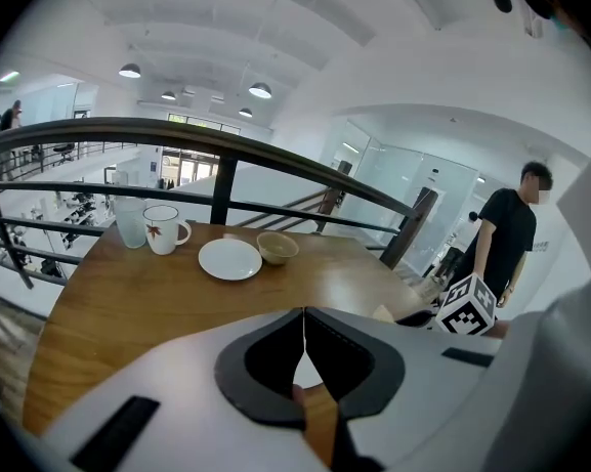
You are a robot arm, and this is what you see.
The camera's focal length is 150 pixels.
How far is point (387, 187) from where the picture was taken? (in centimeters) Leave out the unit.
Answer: 362.6
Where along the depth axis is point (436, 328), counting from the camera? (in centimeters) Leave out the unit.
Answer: 17.8
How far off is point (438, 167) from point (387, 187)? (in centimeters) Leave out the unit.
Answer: 137.4
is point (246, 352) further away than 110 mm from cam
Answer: nope
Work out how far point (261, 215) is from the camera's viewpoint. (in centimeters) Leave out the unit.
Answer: 220.2
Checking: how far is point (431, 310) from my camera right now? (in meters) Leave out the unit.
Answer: 0.220
